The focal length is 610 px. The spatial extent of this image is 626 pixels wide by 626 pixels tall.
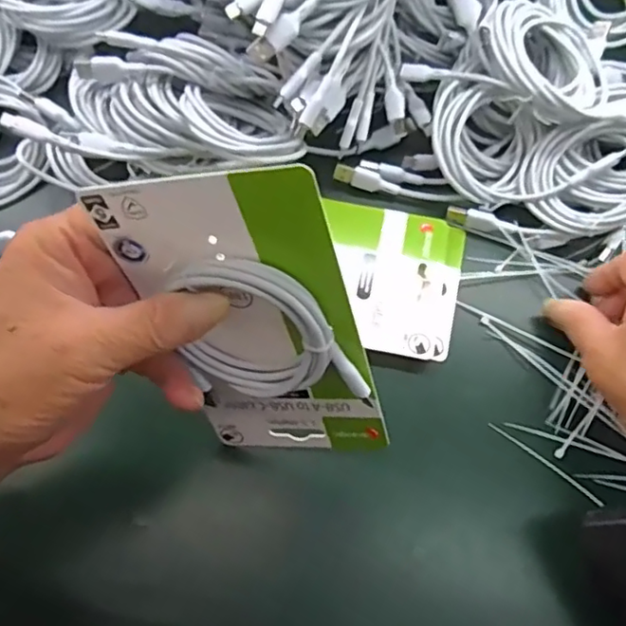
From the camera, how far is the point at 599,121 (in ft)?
1.32

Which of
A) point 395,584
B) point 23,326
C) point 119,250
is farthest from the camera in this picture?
point 395,584

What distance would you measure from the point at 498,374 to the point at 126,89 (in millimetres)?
304

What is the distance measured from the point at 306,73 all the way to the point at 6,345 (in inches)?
9.36

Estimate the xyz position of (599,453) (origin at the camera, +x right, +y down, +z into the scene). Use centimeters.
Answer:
(17.0, 8.4, 36.1)

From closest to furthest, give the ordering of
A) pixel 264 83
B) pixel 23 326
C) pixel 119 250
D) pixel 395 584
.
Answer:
pixel 23 326
pixel 119 250
pixel 395 584
pixel 264 83

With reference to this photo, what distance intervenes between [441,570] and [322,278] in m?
0.22

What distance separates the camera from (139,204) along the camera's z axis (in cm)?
24.0

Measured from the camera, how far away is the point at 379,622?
0.36 meters

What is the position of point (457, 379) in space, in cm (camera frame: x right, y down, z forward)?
(9.3, 4.3, 39.1)

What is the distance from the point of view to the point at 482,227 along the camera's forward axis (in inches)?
16.42

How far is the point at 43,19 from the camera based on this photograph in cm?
42.8

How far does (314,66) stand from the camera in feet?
1.21

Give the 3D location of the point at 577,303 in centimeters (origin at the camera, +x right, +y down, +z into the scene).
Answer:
(16.1, -0.6, 37.1)

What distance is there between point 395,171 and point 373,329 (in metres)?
0.12

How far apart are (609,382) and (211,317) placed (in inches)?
8.28

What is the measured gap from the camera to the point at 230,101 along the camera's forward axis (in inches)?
16.82

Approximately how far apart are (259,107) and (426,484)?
0.28 m

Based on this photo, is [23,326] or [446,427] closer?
[23,326]

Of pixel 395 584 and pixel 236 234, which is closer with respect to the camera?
pixel 236 234

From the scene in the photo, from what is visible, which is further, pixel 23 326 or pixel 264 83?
pixel 264 83

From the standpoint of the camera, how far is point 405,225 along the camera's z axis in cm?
41.3

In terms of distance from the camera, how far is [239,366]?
0.29 m
